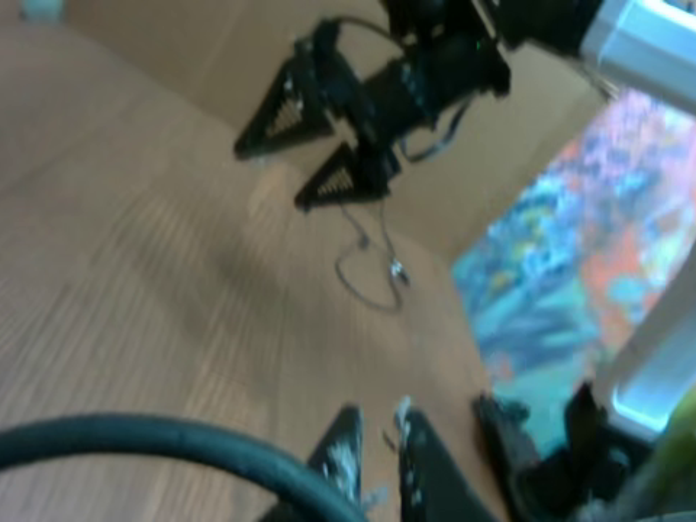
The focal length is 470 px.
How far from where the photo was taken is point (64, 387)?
1.099 ft

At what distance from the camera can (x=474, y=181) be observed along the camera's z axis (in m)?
0.89

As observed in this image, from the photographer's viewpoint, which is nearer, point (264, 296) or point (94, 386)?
point (94, 386)

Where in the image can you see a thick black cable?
[83,432]

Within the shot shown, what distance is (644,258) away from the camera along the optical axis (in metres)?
1.03

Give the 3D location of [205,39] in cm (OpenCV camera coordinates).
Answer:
(-22.4, -35.0, 76.3)

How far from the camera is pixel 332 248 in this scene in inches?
28.30

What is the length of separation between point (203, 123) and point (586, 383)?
0.67m

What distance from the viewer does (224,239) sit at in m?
0.57

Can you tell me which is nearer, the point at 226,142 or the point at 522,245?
the point at 226,142

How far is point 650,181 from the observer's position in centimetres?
92.9

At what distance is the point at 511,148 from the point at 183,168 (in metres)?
0.57

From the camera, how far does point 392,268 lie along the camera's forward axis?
0.79m

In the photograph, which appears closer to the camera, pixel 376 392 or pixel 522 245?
pixel 376 392

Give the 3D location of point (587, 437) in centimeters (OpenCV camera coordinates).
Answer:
(23.1, 17.0, 43.2)

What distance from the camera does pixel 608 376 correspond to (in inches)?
17.19

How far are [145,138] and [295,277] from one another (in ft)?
0.89

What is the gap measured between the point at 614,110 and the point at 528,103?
0.628 ft
